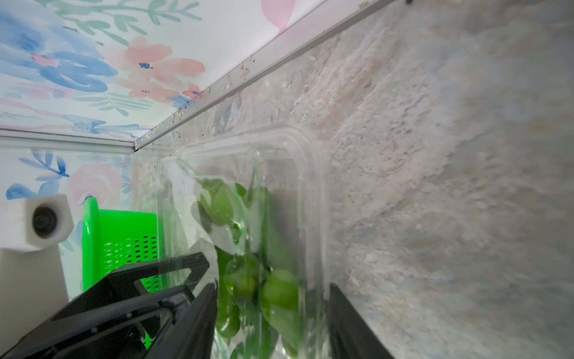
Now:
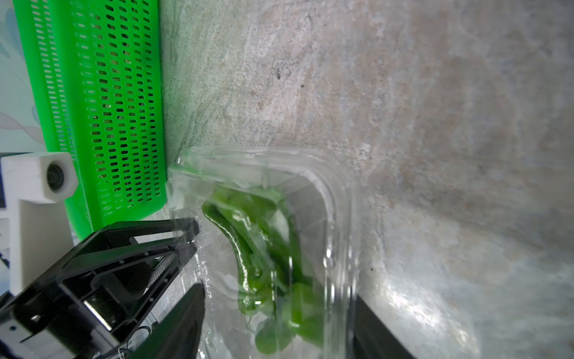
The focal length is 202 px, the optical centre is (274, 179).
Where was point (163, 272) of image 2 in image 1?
moved
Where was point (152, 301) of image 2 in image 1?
moved
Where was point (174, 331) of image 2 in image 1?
on the gripper
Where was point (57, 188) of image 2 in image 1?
moved
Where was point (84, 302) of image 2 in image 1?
out of view
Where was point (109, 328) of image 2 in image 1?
out of view
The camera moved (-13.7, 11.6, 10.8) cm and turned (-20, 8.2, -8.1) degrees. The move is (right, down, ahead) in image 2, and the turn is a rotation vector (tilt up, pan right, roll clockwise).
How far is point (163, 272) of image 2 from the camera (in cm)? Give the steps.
Match in image 1: it moved, so can't triangulate
Depth ≈ 15.8 cm
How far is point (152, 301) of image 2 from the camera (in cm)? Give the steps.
Match in image 1: it moved, so can't triangulate
Depth ≈ 15.4 cm
